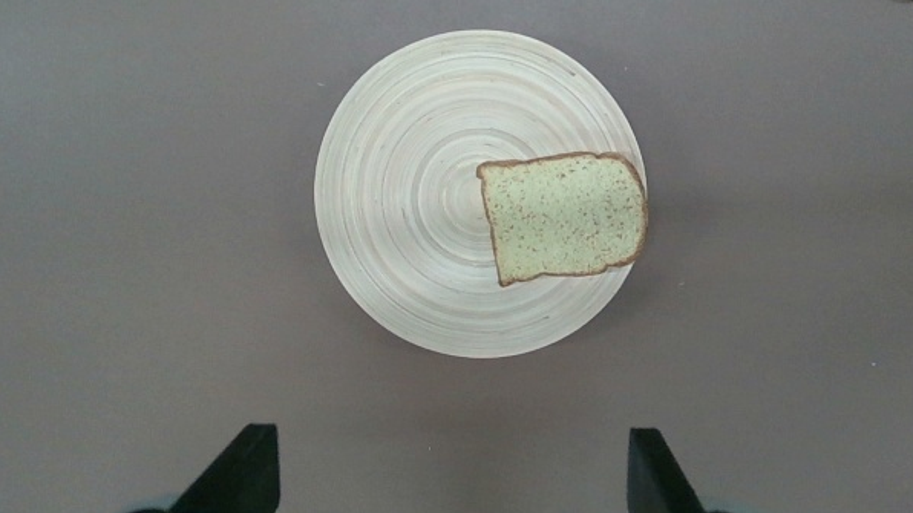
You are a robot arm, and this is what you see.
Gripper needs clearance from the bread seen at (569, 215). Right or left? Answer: left
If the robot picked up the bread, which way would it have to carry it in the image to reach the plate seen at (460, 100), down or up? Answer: up
